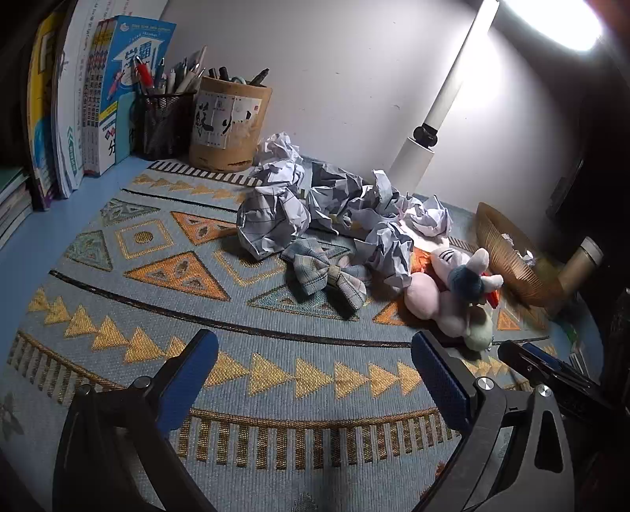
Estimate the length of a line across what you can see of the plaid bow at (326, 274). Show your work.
Physical size ≈ 8.0 cm
Endpoints: (283, 252), (366, 296)
Size in the image = √((366 - 283)² + (296 - 252)²) = 94 px
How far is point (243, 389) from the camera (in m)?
0.12
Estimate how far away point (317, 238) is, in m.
0.25
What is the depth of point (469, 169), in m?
0.38
